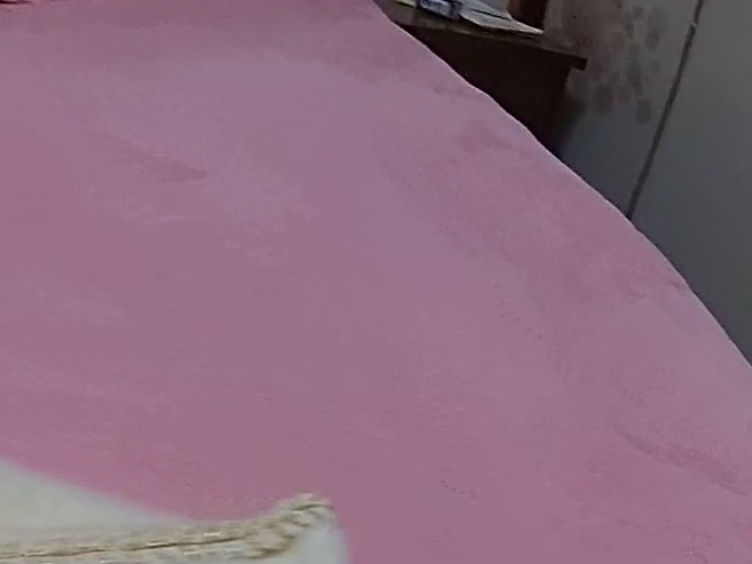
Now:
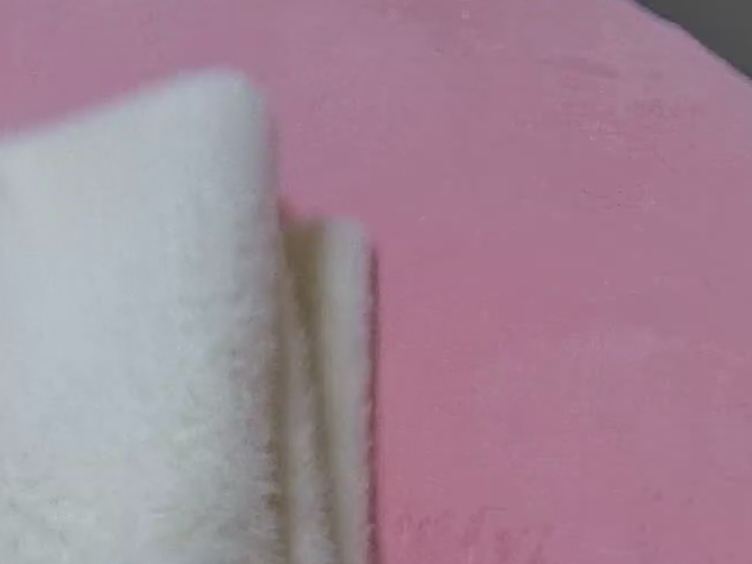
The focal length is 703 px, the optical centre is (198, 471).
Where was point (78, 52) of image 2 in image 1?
[230, 302]
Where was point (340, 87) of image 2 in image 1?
[508, 465]
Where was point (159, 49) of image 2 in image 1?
[322, 336]
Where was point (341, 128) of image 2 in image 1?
[514, 531]
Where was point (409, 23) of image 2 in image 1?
[559, 373]
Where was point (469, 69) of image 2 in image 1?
[614, 460]
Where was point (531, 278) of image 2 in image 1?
out of view
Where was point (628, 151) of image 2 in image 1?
out of view
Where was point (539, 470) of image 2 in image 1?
out of view
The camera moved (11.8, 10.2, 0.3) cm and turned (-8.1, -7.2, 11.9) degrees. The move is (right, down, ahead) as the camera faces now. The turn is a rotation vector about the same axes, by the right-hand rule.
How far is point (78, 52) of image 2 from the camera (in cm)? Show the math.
In image 1: (230, 302)
Lens distortion: too large to triangulate
Estimated depth ≈ 38.2 cm
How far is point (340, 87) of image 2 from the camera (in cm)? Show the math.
In image 1: (508, 465)
Lens distortion: too large to triangulate
Estimated depth ≈ 29.8 cm
